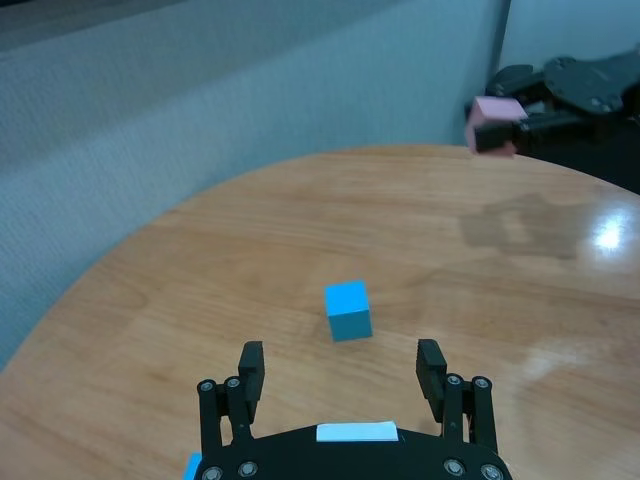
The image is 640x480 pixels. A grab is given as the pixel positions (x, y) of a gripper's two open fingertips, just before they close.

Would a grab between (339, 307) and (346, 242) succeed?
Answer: No

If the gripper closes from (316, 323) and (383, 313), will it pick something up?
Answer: Yes

